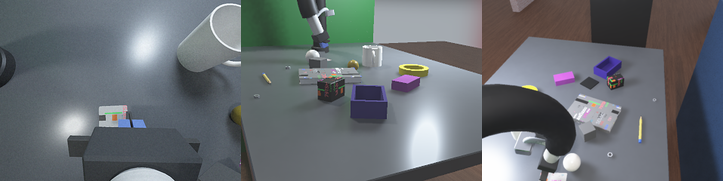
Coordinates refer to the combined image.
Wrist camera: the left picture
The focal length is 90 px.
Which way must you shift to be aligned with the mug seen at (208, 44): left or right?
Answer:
right
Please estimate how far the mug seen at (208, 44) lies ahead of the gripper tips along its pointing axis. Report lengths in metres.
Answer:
0.026 m
